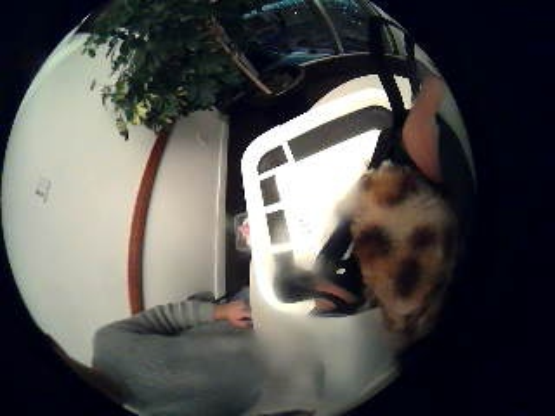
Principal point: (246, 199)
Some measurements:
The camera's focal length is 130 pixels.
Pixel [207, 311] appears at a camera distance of 36cm.
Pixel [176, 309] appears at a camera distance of 34cm.
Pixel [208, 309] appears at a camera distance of 37cm.
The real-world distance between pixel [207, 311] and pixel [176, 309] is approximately 11cm.
